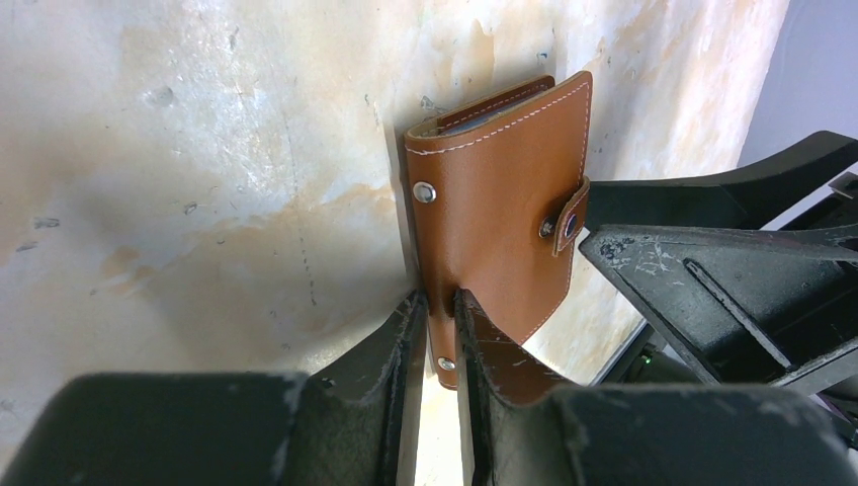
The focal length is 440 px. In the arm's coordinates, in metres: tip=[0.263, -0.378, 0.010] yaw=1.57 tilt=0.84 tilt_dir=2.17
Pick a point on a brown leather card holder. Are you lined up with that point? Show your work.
Brown leather card holder: pixel (499, 181)
Going straight down, the gripper lands at: (436, 299)
Offset right in the image ≈ 0.018 m
Offset up in the image ≈ 0.040 m
Image right, in the arm's axes = (cos(yaw), sin(yaw)) = (cos(1.57), sin(1.57)) = (0.001, 1.000)
Image up, in the arm's axes = (-sin(yaw), cos(yaw)) = (-1.000, 0.001)
Move = offset right * image right + offset up * image up = 0.018 * (0.001, 1.000) + 0.040 * (-1.000, 0.001) = (-0.040, 0.018) m
New position = tip + move = (0.263, -0.378) + (-0.040, 0.018) = (0.223, -0.360) m
Distance to move = sqrt((-0.040)^2 + 0.018^2) = 0.044 m
Lined up (within 0.02 m)? 0.044 >= 0.02, so no
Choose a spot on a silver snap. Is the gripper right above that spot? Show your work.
Silver snap: pixel (424, 191)
Going straight down, the gripper lands at: (436, 299)
Offset right in the image ≈ -0.009 m
Offset up in the image ≈ 0.041 m
Image right, in the arm's axes = (cos(yaw), sin(yaw)) = (cos(1.57), sin(1.57)) = (0.001, 1.000)
Image up, in the arm's axes = (-sin(yaw), cos(yaw)) = (-1.000, 0.001)
Move = offset right * image right + offset up * image up = -0.009 * (0.001, 1.000) + 0.041 * (-1.000, 0.001) = (-0.041, -0.009) m
New position = tip + move = (0.263, -0.378) + (-0.041, -0.009) = (0.222, -0.387) m
Distance to move = sqrt((-0.041)^2 + (-0.009)^2) = 0.042 m
Lined up (within 0.02 m)? 0.042 >= 0.02, so no
